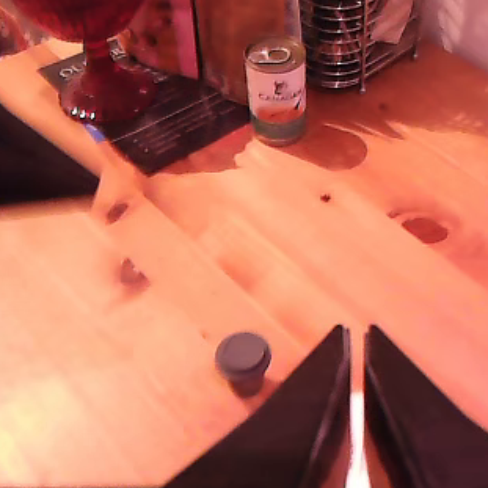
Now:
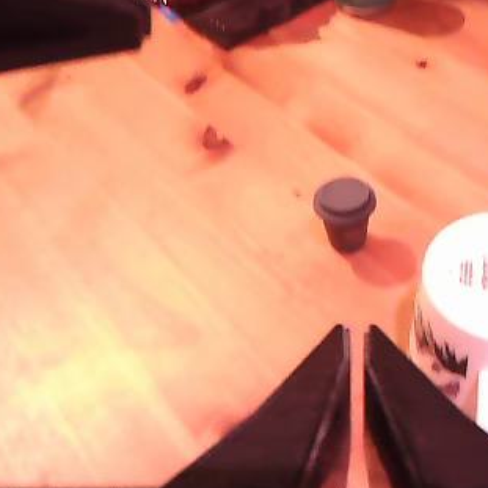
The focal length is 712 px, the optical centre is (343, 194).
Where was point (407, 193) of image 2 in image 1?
[301, 334]
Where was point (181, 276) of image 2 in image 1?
[92, 419]
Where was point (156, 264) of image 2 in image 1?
[69, 405]
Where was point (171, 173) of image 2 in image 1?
[89, 308]
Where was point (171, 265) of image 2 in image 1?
[84, 407]
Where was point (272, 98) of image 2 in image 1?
[187, 229]
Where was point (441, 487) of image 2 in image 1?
on the gripper
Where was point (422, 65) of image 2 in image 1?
[326, 198]
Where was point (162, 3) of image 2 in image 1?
[88, 122]
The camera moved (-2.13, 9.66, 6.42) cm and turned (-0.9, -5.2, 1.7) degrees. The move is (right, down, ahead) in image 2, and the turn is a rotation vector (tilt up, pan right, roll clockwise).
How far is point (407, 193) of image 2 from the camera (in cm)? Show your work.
In image 1: (301, 334)
Lens distortion: small
With the camera's turn undone = (301, 334) rotated by (0.9, 5.2, -1.7) degrees = (370, 323)
Parallax in y = 323 − 193 = 130 px
Pixels from centre = 323 − 194 = 129 px
Depth = (focal length × move down − pixels from centre × move ahead) ÷ parallax = (712 × 9.66 − 129 × 6.42) ÷ 130 = (6877.92 − 828.18) ÷ 130 = 6049.74 ÷ 130 = 46.5 cm
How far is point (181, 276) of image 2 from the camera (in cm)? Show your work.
In image 1: (92, 419)
Lens distortion: small
With the camera's turn undone = (92, 419) rotated by (0.9, 5.2, -1.7) degrees = (170, 407)
Parallax in y = 407 − 276 = 131 px
Pixels from centre = 407 − 194 = 213 px
Depth = (focal length × move down − pixels from centre × move ahead) ÷ parallax = (712 × 9.66 − 213 × 6.42) ÷ 131 = (6877.92 − 1367.46) ÷ 131 = 5510.46 ÷ 131 = 42.1 cm
